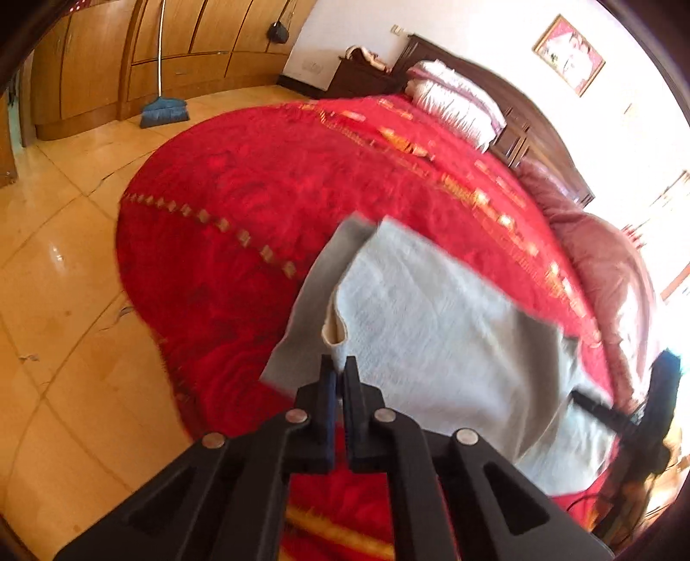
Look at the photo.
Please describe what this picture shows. A dark gripper reaches toward a grey garment or cloth lying on a bed with a red cover, in a room with a tiled floor and wooden cabinets.
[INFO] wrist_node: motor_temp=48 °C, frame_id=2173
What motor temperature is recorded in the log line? The recorded motor temperature is 48 °C.
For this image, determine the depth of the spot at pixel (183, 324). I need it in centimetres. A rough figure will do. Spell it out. sixteen centimetres
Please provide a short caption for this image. Gripper handling grey fabric in a bedroom
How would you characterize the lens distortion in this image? Strong, fisheye-like curvature
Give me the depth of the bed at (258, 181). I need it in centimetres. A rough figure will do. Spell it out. nineteen centimetres
